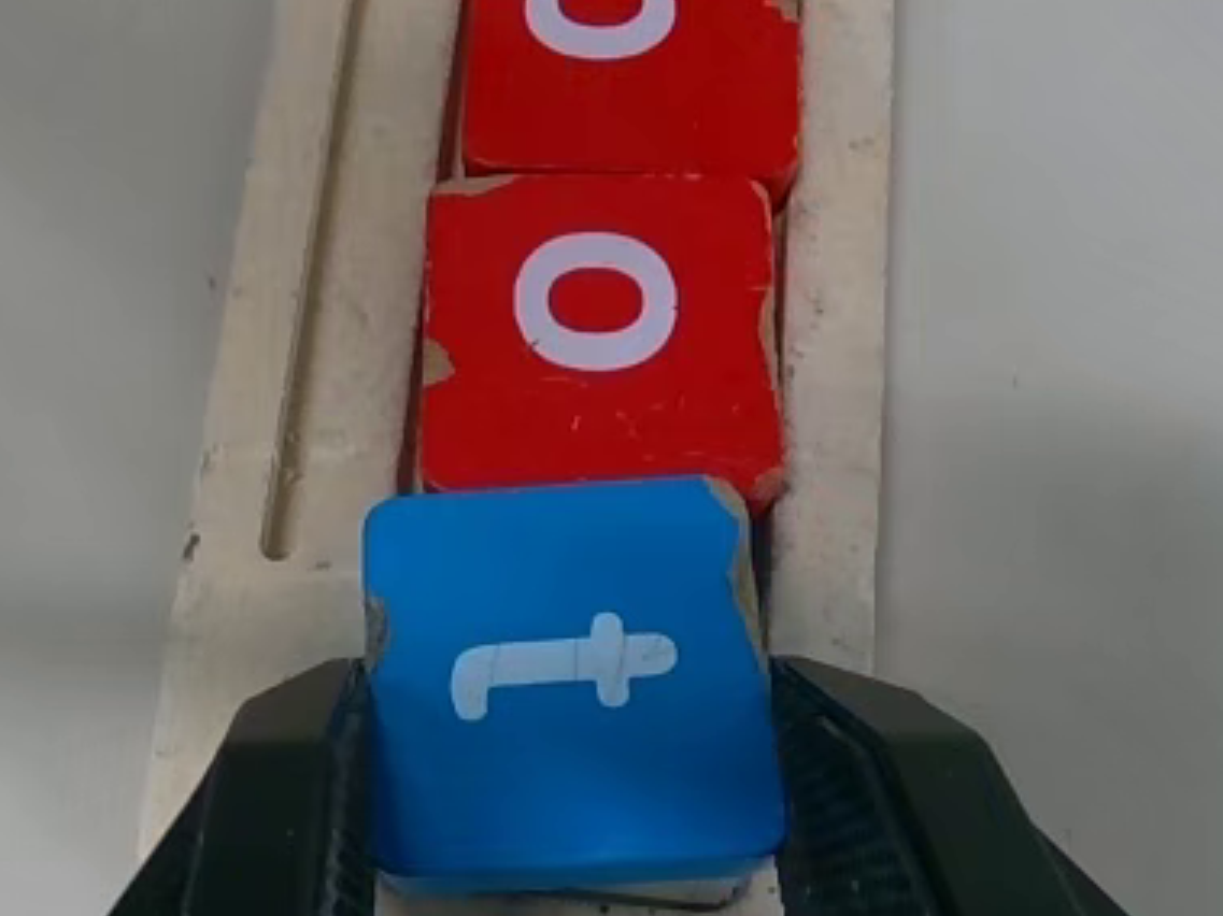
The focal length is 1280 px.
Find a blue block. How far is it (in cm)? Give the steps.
Location: (566, 643)
Opposite edges: (560, 489), (584, 885)
Span in the image = √((584 - 560)² + (885 - 489)²) = 397 px
True span ≈ 2.9 cm
Depth = focal length × true span / span in the image = 1280 × 2.9 / 397 = 9.4 cm
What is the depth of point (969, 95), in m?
0.126
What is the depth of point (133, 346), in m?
0.124
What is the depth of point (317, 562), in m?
0.115
